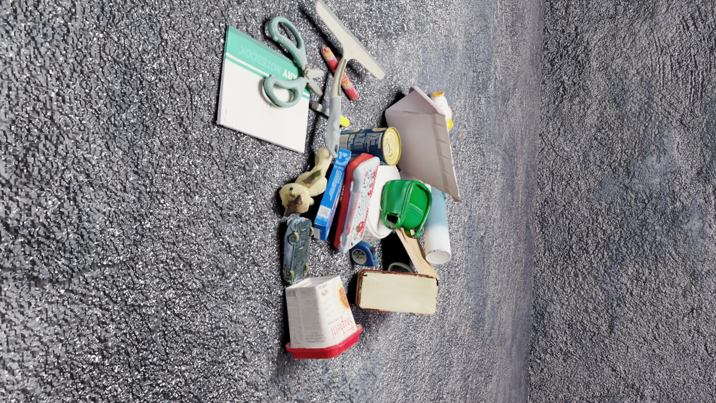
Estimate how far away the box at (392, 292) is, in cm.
109.1
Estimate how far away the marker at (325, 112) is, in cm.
98.2
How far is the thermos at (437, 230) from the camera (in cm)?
134.0
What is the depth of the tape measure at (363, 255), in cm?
108.5
